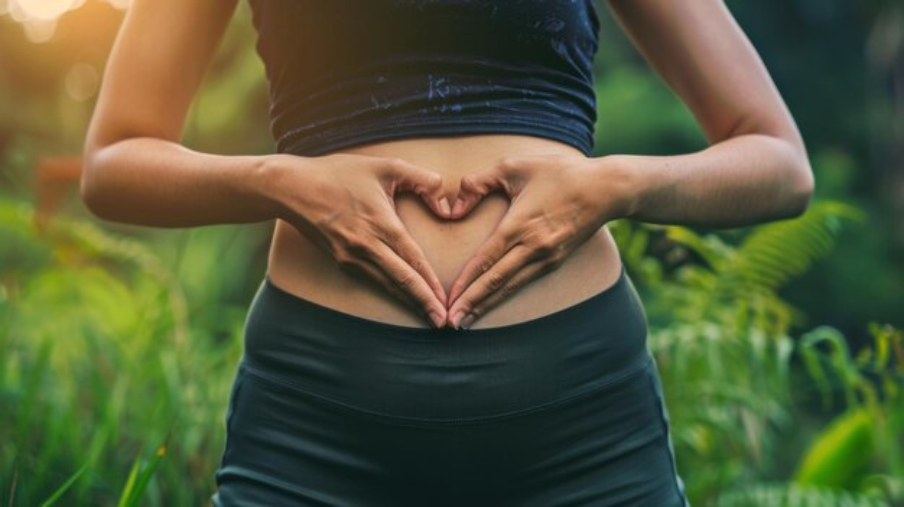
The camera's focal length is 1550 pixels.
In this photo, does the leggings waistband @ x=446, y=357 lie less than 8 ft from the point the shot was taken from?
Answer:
Yes
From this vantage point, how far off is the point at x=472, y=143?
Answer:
4.3 ft
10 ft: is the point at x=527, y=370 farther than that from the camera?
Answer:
No
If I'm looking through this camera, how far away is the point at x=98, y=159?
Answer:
4.6 ft
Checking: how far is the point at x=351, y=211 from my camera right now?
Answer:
4.2 ft
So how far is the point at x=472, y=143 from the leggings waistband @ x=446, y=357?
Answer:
0.6 ft
